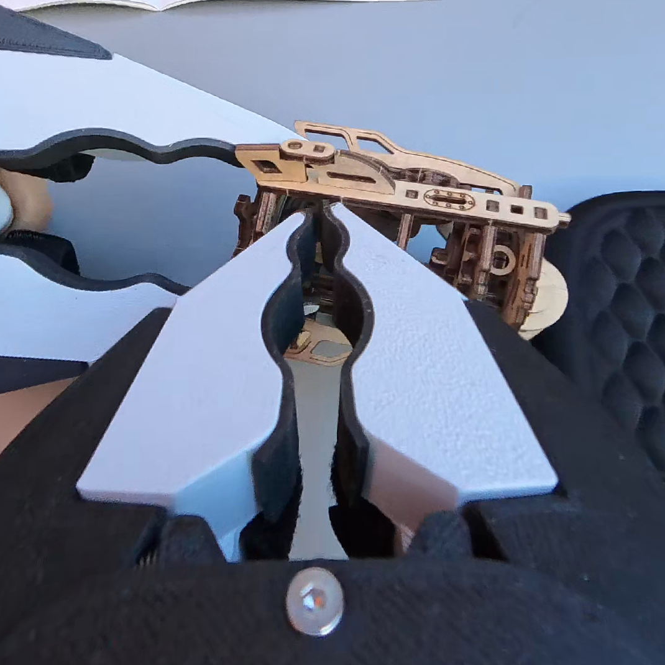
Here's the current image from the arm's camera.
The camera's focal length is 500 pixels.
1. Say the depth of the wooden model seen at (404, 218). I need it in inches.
5.3
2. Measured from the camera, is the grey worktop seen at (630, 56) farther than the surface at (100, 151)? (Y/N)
Y
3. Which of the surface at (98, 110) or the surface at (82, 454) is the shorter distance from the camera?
surface at (82, 454)
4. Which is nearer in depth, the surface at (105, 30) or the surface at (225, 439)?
surface at (225, 439)
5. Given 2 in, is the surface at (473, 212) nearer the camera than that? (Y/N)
N
